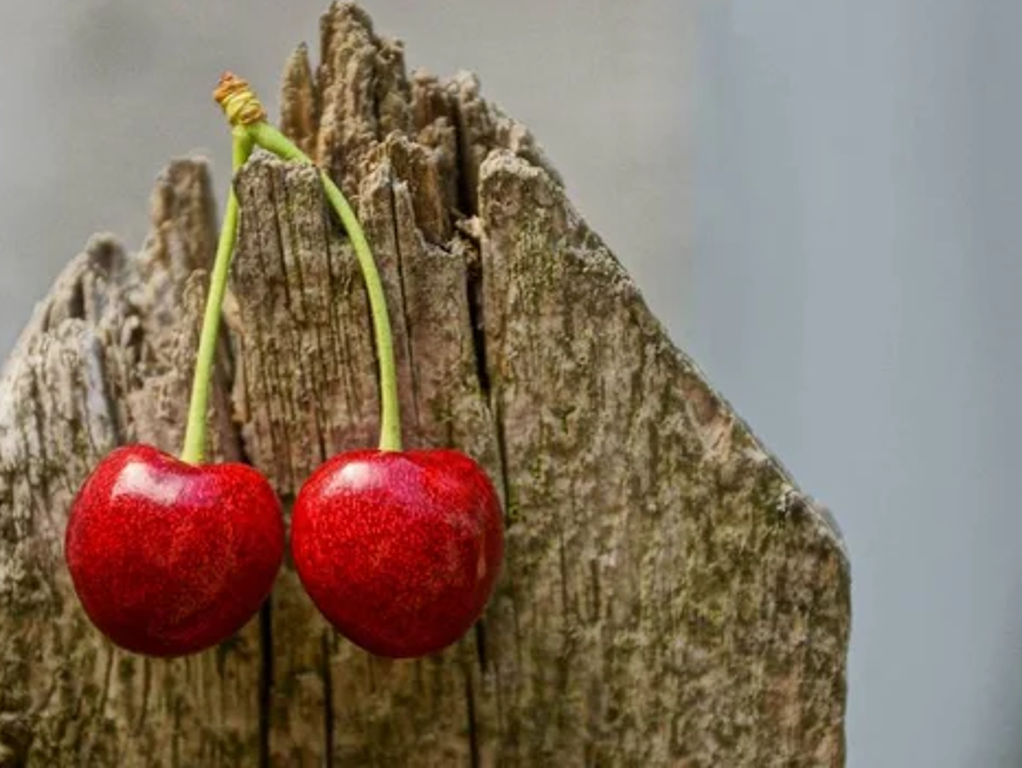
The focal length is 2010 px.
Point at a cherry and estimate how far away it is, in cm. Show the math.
Position in the image: (382, 499)
Edges: (246, 82), (430, 648)
Apparent size = √((430 - 246)² + (648 - 82)²) = 595 px
Real size ≈ 6.4 cm
Distance from the camera = focal length × real size / apparent size = 2010 × 6.4 / 595 = 21.6 cm
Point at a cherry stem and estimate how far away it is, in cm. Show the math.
Position in the image: (216, 310)
Edges: (189, 459), (242, 126)
Apparent size = √((242 - 189)² + (459 - 126)²) = 337 px
Real size ≈ 3.9 cm
Distance from the camera = focal length × real size / apparent size = 2010 × 3.9 / 337 = 23.3 cm
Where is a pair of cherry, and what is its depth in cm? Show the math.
Position in the image: (229, 514)
Edges: (97, 466), (501, 562)
Apparent size = √((501 - 97)² + (562 - 466)²) = 415 px
Real size ≈ 4.5 cm
Distance from the camera = focal length × real size / apparent size = 2010 × 4.5 / 415 = 21.8 cm
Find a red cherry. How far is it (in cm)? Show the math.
Position in the image: (172, 549)
Edges: (66, 556), (284, 543)
Apparent size = √((284 - 66)² + (556 - 543)²) = 218 px
Real size ≈ 2.4 cm
Distance from the camera = focal length × real size / apparent size = 2010 × 2.4 / 218 = 22.1 cm
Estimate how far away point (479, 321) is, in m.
0.241
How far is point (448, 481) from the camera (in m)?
0.218
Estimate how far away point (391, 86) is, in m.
0.252
